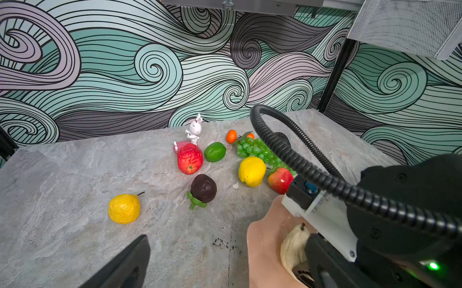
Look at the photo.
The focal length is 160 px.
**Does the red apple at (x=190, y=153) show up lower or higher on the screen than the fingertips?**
higher

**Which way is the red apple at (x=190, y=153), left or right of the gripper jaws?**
left

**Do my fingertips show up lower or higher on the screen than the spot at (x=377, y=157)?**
lower

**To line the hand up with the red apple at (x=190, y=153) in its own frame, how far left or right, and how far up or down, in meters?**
0.089 to the left, 0.105 down

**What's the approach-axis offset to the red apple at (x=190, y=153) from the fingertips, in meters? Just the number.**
0.297

